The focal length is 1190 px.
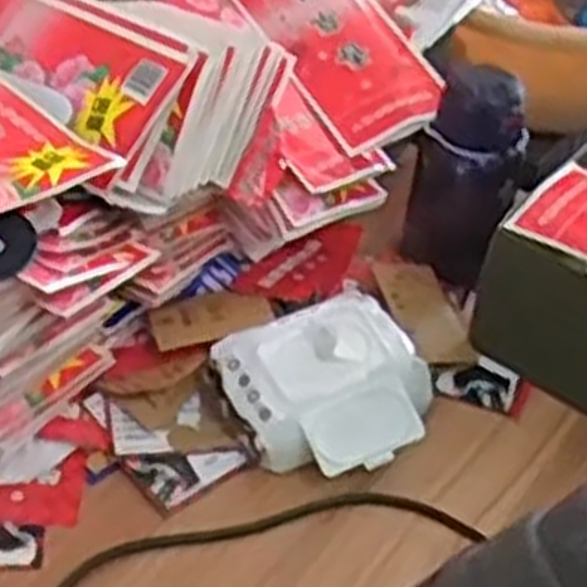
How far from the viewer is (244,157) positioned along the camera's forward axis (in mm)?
931

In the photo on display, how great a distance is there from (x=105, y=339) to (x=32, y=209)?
195mm

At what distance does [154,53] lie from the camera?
84.9 cm

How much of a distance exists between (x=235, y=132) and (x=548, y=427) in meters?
0.335

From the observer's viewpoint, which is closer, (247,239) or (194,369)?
(194,369)

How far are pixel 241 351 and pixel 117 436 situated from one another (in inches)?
4.47

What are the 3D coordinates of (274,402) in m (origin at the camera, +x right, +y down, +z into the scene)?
(-0.014, 0.080, 0.879)

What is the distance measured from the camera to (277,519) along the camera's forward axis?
86.2 cm

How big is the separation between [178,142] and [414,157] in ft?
0.794

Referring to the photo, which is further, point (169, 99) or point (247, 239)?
point (247, 239)

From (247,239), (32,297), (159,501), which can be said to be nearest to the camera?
(32,297)

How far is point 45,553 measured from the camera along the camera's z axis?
2.713 feet

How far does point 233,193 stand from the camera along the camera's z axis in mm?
941

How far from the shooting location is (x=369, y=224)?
1.059 metres

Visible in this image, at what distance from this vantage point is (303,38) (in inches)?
40.88

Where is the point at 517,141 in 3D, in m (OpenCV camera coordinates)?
(0.185, -0.126, 0.991)

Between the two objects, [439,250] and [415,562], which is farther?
[439,250]

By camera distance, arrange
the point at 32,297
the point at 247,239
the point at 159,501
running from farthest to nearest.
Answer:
the point at 247,239 > the point at 159,501 > the point at 32,297

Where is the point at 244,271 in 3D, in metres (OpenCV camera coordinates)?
(-0.042, -0.019, 1.010)

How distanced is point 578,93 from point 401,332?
1.668 ft

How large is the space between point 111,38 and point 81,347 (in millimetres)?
235

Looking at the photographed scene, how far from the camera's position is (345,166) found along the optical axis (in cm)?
99.4

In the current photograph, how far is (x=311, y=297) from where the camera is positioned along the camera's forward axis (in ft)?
3.194
